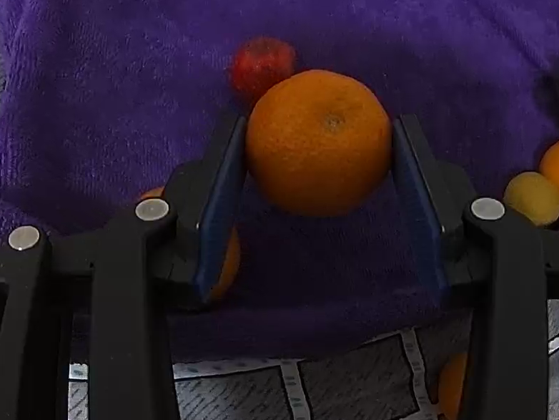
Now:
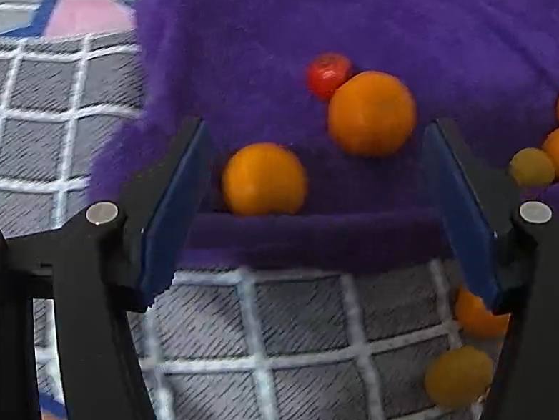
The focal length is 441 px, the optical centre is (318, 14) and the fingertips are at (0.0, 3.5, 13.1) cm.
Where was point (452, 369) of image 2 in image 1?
out of view
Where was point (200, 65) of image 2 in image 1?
[81, 53]
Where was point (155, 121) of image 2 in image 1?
[2, 145]
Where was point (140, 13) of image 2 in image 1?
out of view
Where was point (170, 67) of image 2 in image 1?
[25, 59]
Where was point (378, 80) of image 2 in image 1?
[327, 82]
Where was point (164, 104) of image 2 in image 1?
[13, 118]
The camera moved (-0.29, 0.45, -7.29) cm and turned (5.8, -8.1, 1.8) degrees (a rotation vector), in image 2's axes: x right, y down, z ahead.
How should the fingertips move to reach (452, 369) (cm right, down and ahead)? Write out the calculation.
In image 1: out of view, so can't triangulate
Depth ≈ 12.3 cm
Right of the camera ≈ 5.2 cm
Down from the camera ≈ 13.7 cm
Offset = (right, down, depth) - fingertips = (5.2, 13.7, 12.3) - (0.0, 3.5, 13.1) = (5.2, 10.2, -0.8) cm
Between the fingers? no
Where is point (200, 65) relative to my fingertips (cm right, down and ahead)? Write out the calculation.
In image 1: (81, 53)
Lens distortion: too large to triangulate
Depth ≈ 20.2 cm
Right of the camera ≈ -5.6 cm
Down from the camera ≈ 2.4 cm
Offset = (right, down, depth) - fingertips = (-5.6, 2.4, 20.2) - (0.0, 3.5, 13.1) = (-5.6, -1.1, 7.1) cm
Between the fingers? no
